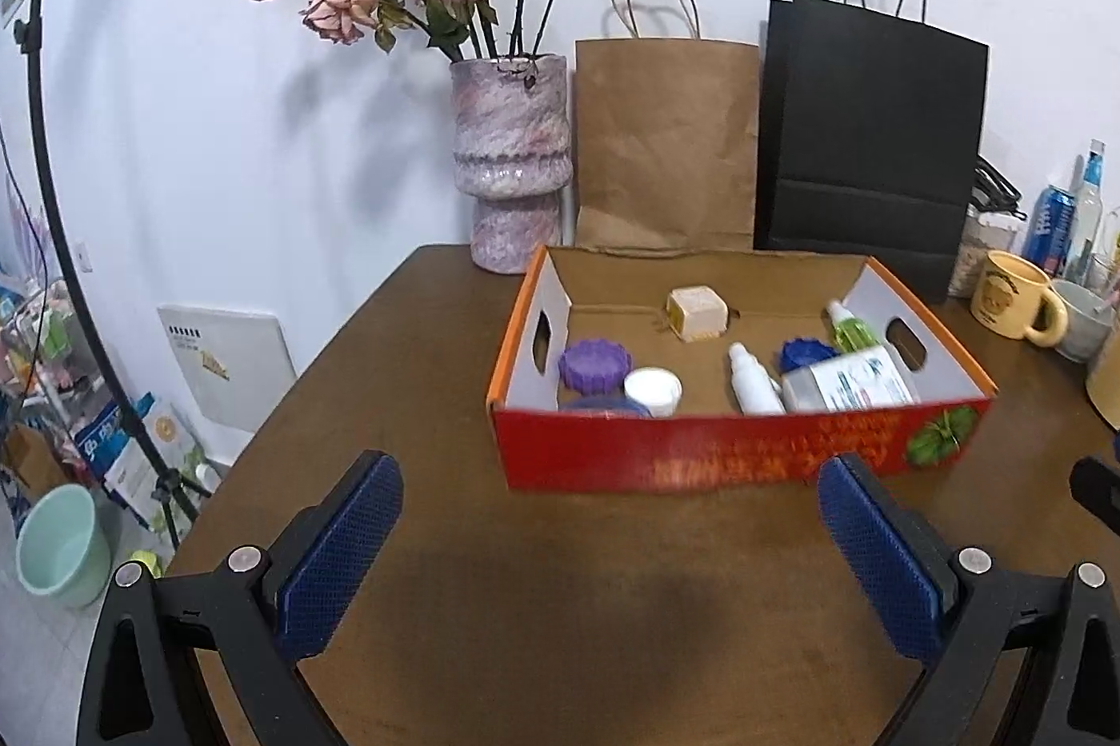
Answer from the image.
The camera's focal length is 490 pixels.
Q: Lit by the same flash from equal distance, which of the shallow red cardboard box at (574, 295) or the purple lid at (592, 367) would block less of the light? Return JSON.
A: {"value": "the purple lid"}
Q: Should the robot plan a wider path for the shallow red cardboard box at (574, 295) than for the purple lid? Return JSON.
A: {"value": "yes"}
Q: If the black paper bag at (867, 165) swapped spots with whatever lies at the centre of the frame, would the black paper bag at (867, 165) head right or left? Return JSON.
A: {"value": "left"}
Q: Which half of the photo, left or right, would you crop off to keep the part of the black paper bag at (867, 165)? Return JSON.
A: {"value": "left"}
